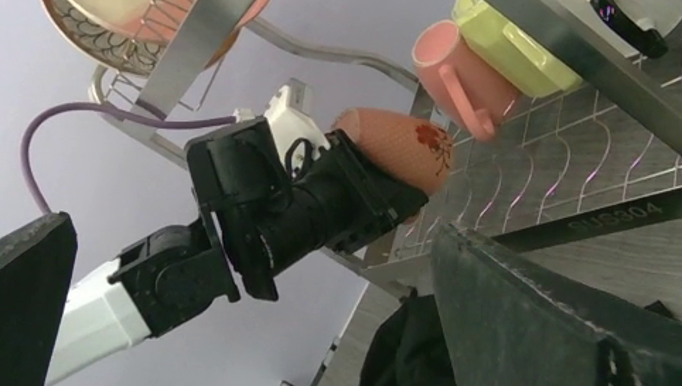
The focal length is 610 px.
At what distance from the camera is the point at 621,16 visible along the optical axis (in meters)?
0.464

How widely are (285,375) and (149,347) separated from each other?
0.637 ft

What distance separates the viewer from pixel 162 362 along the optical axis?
2.605 feet

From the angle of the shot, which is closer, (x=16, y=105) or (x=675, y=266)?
(x=675, y=266)

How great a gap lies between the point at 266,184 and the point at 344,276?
1.476 ft

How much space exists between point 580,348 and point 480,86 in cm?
55.1

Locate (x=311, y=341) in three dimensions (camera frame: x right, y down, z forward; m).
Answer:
(-0.044, 0.208, 0.873)

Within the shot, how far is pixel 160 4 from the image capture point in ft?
1.565

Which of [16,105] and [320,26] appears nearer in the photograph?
[16,105]

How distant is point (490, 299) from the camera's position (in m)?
0.118

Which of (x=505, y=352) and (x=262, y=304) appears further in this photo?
(x=262, y=304)

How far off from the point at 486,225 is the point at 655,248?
16.5cm

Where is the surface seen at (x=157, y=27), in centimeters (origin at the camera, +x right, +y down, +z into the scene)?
(-14.5, -13.1, 46.4)

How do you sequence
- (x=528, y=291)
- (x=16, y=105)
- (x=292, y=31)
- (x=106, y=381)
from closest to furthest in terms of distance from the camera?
(x=528, y=291) → (x=16, y=105) → (x=106, y=381) → (x=292, y=31)

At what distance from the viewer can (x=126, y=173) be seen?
75.3 centimetres

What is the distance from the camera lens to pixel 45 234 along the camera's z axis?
0.127 m

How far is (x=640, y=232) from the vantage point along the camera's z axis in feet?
1.610

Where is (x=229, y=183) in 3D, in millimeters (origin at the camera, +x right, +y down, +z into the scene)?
(-82, -7, 445)

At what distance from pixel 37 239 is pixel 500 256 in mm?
92

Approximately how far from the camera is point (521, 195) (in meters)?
0.575

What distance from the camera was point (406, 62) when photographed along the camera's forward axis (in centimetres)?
90.2

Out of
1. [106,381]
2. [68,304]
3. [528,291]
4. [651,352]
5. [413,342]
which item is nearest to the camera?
[651,352]

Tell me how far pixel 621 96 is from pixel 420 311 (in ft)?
0.818
